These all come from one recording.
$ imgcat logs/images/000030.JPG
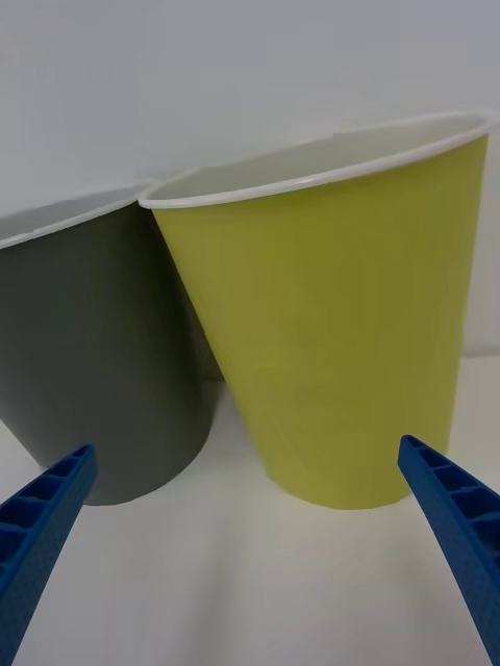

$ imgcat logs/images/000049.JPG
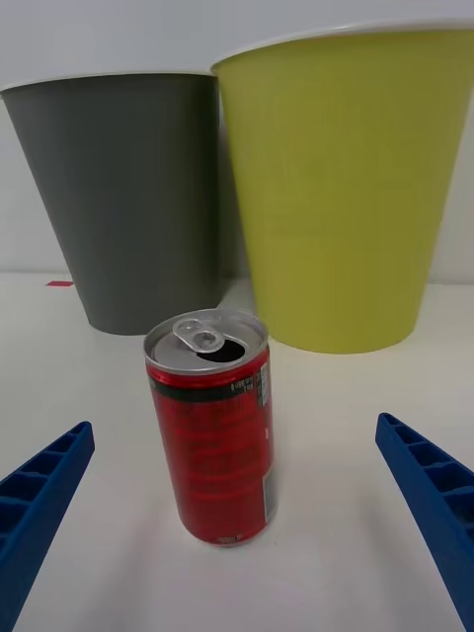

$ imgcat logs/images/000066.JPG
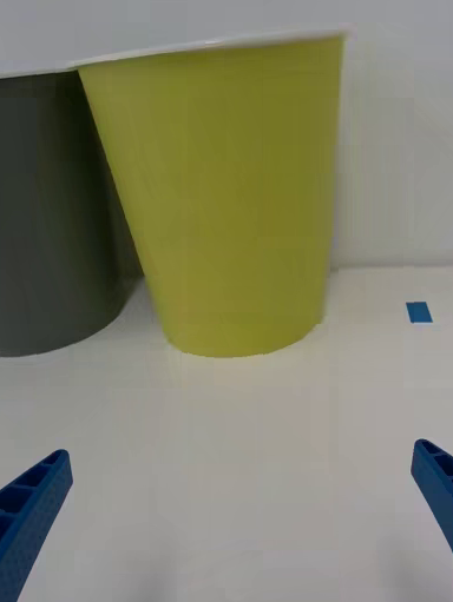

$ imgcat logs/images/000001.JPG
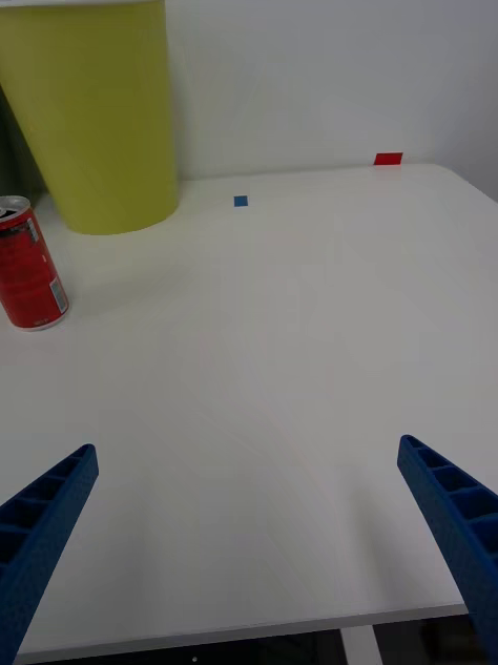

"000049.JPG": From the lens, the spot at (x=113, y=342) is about 15.4 in away.
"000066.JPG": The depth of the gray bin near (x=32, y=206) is 14.9 in.
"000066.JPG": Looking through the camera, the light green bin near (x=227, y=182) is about 12.4 in away.
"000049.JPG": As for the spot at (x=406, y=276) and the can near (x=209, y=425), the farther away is the spot at (x=406, y=276).
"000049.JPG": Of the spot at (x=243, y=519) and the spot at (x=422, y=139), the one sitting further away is the spot at (x=422, y=139).
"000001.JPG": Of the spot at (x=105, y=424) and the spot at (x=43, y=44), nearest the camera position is the spot at (x=105, y=424).
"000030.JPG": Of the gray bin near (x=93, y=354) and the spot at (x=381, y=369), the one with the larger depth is the gray bin near (x=93, y=354).
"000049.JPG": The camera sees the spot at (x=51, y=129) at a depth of 11.9 in.
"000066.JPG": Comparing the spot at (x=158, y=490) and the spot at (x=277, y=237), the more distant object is the spot at (x=277, y=237).
